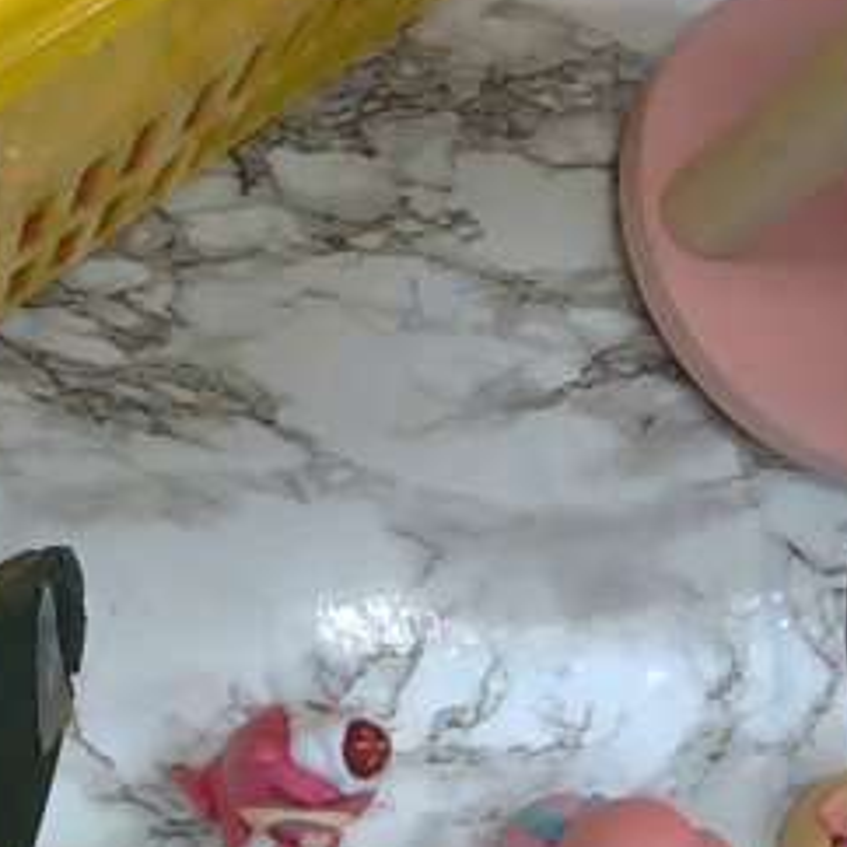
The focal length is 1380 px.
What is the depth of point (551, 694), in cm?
40.1
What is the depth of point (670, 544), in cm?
42.9
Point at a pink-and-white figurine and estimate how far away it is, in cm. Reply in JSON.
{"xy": [285, 785], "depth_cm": 31.6}
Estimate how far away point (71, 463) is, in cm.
37.0
